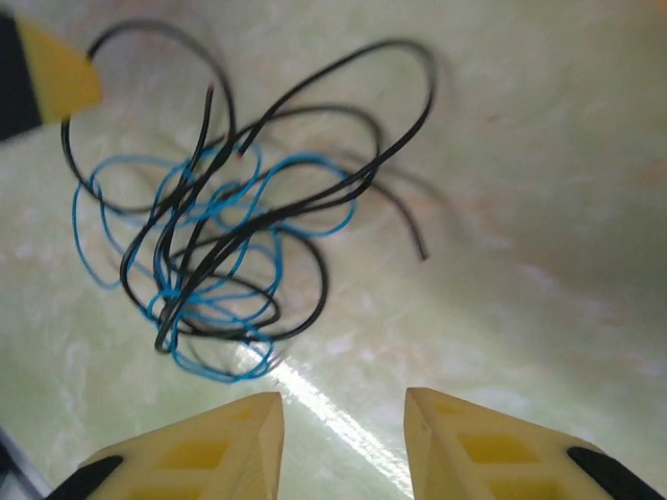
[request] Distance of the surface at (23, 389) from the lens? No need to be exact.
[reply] 26 centimeters.
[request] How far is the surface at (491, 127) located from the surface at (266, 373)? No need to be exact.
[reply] 16 centimeters.
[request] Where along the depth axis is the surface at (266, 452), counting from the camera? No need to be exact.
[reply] 8 centimeters.
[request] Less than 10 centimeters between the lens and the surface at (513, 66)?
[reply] Nope.
